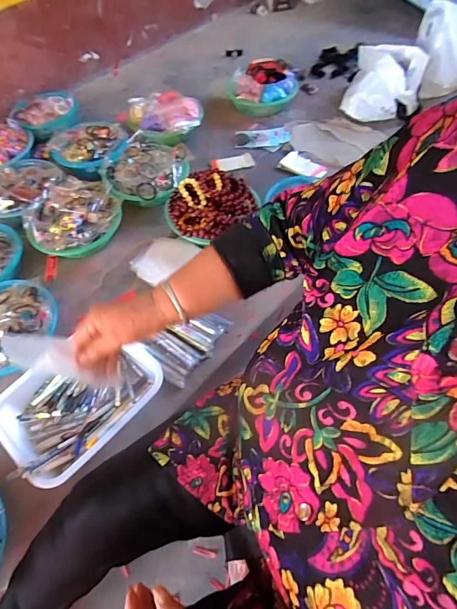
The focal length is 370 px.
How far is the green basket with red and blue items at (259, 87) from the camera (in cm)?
125.6
